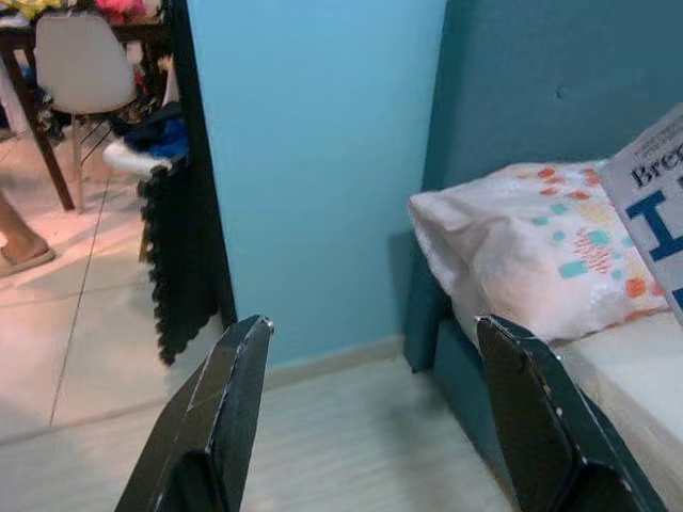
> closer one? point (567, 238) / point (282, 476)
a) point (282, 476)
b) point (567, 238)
b
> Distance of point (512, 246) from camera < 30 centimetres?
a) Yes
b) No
b
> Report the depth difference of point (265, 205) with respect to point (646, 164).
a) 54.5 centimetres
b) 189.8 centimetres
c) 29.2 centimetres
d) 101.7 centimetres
a
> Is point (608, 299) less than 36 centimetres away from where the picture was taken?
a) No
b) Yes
a
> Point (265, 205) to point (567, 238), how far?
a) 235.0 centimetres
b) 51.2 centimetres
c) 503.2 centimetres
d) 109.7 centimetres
b
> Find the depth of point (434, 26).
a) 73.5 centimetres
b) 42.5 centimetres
a
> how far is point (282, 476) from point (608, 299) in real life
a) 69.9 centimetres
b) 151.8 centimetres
a
